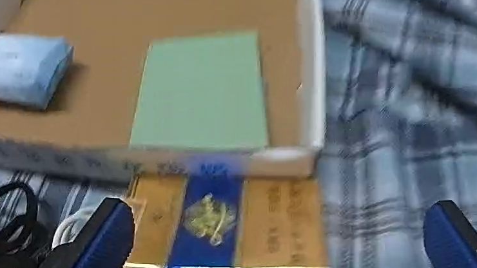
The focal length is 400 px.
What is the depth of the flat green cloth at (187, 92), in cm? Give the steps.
Actual size ≈ 7.1 cm
Opposite edges: (138, 95), (263, 89)
Size in pixels = √((263 − 138)² + (95 − 89)²) = 125 px
Distance = focal length × actual size / size in pixels = 400 × 7.1 / 125 = 22.7 cm
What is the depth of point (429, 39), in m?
0.22
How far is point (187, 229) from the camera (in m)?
0.15
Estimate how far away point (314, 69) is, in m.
0.18
